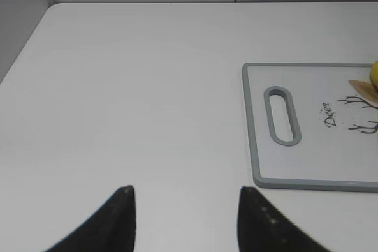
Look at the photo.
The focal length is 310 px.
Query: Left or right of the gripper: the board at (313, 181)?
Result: Right.
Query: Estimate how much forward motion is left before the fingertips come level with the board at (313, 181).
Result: 220 millimetres.
